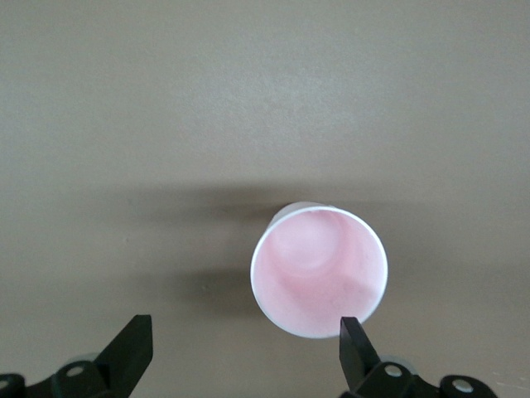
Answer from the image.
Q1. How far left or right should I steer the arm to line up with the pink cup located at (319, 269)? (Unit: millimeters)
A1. Right: 50 mm.

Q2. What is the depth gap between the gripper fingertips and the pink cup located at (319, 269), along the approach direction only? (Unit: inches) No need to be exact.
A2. 3 in.

